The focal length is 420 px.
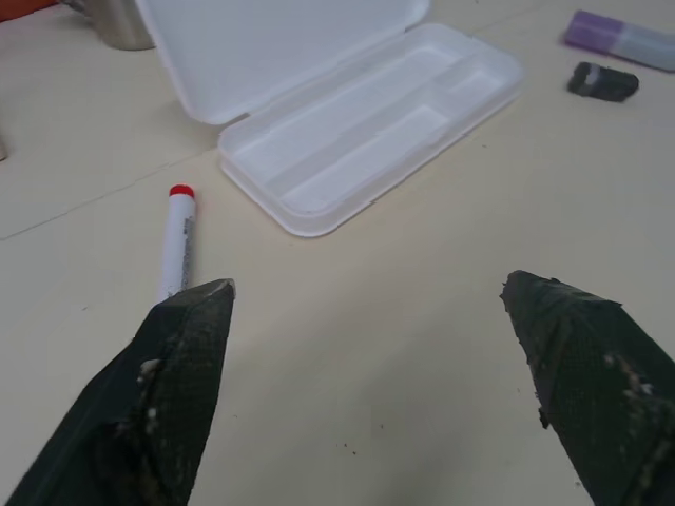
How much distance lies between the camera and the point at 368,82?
0.297 meters

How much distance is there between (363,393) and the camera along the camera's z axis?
17.2 cm

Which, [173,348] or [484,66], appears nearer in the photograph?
[173,348]

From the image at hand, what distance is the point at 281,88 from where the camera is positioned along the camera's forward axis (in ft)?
0.931

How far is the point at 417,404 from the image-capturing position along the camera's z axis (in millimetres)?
167

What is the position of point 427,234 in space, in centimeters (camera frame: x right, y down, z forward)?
(4.7, -1.1, 21.9)

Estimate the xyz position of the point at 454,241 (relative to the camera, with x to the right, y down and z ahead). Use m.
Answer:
(0.060, -0.007, 0.216)

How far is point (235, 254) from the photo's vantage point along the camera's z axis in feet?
0.711

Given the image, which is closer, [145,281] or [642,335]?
[642,335]

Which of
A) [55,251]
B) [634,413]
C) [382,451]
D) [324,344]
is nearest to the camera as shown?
[634,413]

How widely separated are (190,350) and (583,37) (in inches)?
14.53

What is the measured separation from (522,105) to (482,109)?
36 mm

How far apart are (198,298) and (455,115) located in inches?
9.47

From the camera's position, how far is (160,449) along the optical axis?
0.062 m

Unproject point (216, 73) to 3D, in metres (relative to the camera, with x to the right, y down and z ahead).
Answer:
(-0.072, -0.109, 0.248)

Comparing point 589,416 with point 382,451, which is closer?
point 589,416

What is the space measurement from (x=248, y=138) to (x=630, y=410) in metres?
0.245

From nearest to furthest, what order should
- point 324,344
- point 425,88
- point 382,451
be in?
1. point 382,451
2. point 324,344
3. point 425,88

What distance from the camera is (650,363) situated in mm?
63

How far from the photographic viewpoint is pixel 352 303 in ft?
0.647

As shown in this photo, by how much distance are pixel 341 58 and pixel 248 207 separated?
149 mm

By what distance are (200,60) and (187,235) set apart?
10.4 cm

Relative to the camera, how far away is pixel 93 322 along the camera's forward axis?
197 millimetres
